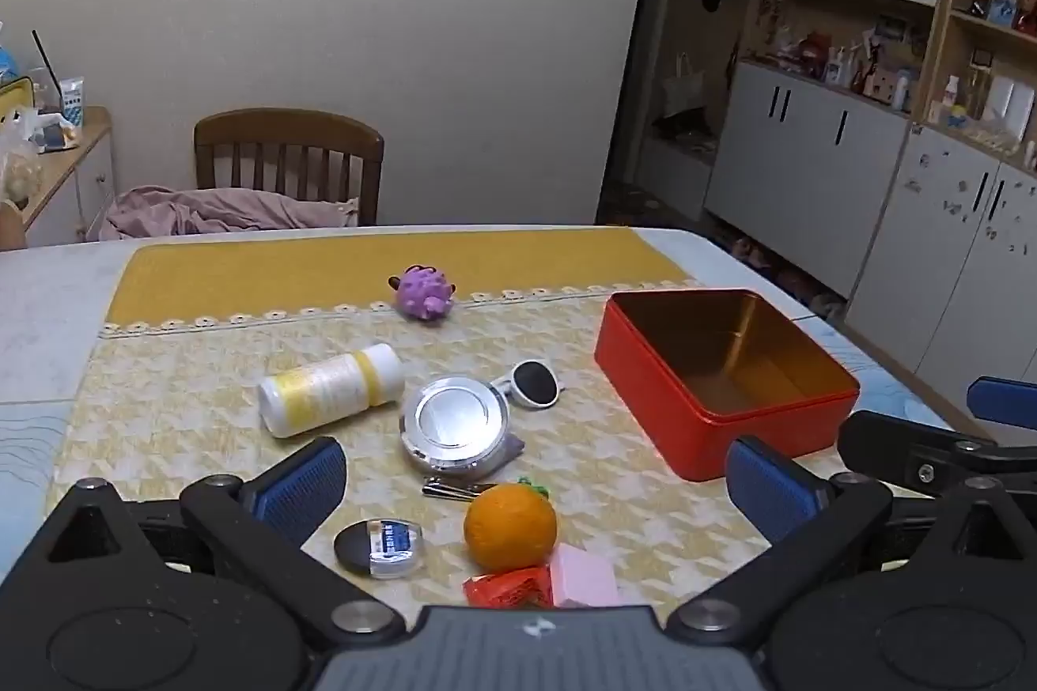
Someone mistakenly called the bigger of these two the smaller one. Which did they call smaller, the white bottle at (331,389) or the empty red tin at (725,383)?

the empty red tin

A tally swapped the sizes of the two items. Which item, the white bottle at (331,389) or the empty red tin at (725,383), did it record as the large one?

the white bottle

Cropping away the half of the image with the empty red tin at (725,383), which half would be kept, right or left?

left

